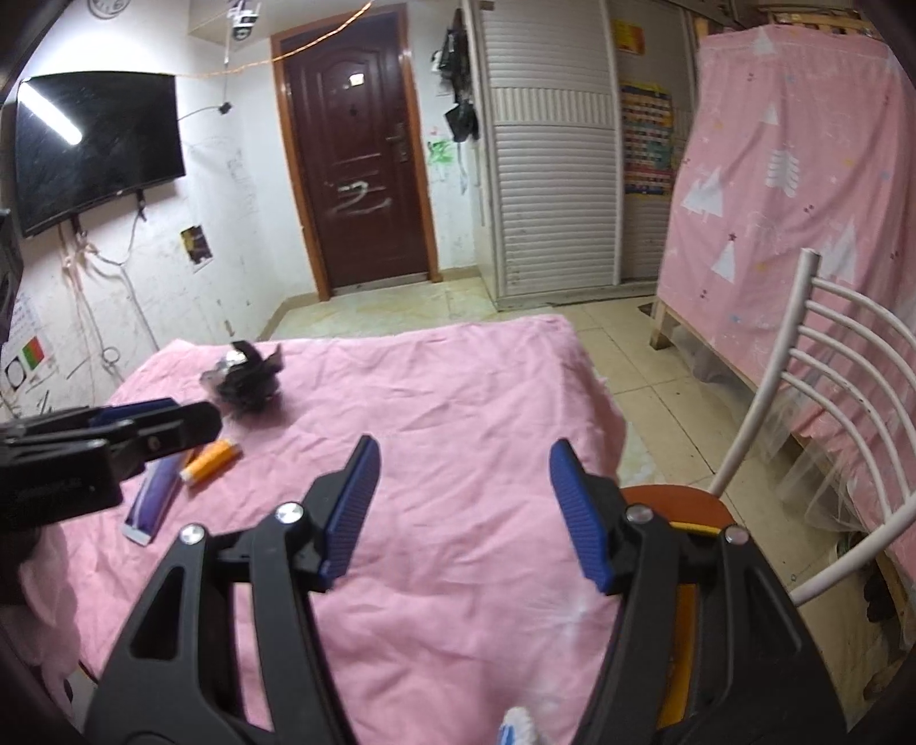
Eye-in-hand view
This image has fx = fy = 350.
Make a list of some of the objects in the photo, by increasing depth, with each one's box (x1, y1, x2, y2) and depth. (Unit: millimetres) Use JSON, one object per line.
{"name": "black bag", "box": [445, 99, 479, 143], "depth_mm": 1391}
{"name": "white louvered wardrobe", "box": [463, 0, 654, 309], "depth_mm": 1546}
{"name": "dark red door", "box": [285, 14, 428, 288], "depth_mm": 1867}

